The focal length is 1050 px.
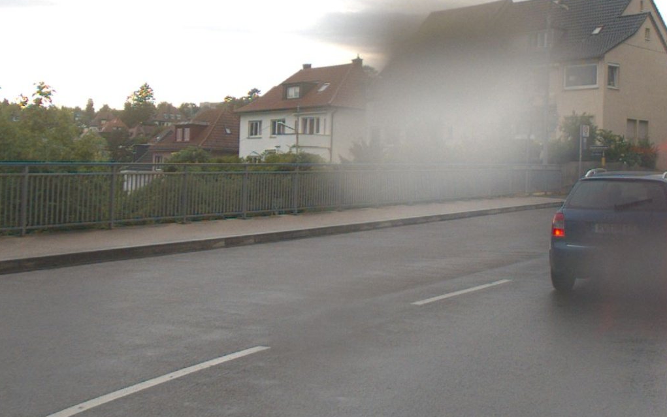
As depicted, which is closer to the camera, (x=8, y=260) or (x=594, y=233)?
(x=594, y=233)

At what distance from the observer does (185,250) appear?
1791 centimetres

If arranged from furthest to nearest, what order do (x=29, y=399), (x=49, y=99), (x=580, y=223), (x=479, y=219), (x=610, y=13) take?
(x=610, y=13)
(x=479, y=219)
(x=49, y=99)
(x=580, y=223)
(x=29, y=399)

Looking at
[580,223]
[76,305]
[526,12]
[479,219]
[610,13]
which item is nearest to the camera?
[76,305]

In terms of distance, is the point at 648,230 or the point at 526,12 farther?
the point at 526,12

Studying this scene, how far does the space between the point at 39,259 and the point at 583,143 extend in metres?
44.9

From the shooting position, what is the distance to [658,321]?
410 inches

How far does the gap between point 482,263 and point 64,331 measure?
7.94 m

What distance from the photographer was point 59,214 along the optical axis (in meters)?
18.9

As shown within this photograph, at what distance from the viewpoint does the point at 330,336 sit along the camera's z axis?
9098 mm

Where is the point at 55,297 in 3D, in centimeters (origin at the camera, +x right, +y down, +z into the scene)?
(-307, 93, 1171)

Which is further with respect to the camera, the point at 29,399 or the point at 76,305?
the point at 76,305

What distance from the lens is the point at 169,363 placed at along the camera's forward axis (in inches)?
311

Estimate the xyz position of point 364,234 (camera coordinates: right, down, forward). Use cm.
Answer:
(63, 51, 2156)

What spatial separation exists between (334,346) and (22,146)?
39.7 feet

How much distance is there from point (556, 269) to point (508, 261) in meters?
4.07

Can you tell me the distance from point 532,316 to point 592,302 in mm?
1391

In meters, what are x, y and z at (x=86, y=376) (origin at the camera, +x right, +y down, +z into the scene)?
(-1.70, 1.10, 7.34)

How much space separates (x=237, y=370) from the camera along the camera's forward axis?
7700mm

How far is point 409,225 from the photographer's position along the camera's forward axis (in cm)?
2518

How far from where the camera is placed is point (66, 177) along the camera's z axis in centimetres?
1931

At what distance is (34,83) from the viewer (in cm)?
2089

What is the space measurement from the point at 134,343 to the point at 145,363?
103cm
